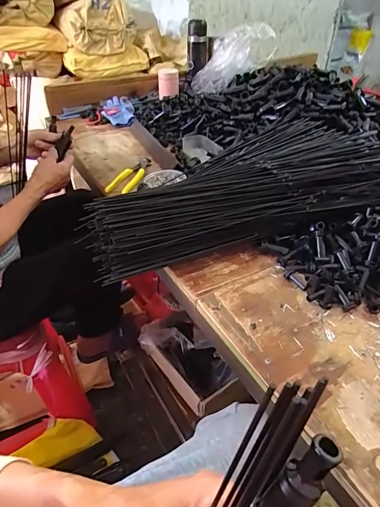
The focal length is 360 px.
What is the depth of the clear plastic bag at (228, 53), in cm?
112.4
